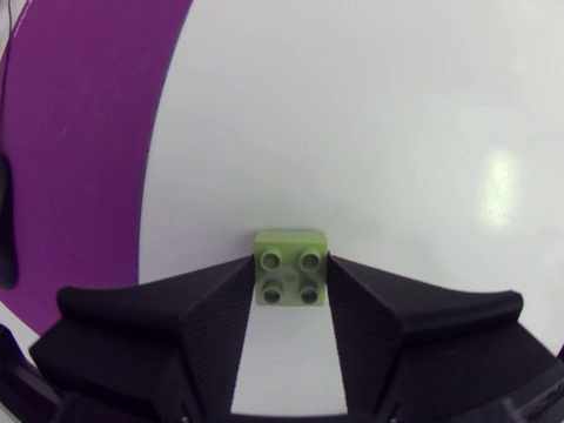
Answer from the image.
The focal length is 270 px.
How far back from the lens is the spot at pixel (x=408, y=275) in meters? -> about 0.135 m
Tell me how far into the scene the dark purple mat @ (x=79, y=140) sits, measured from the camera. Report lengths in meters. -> about 0.131 m
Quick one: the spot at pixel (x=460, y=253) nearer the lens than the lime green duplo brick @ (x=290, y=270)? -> nope
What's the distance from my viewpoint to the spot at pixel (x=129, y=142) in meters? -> about 0.130 m
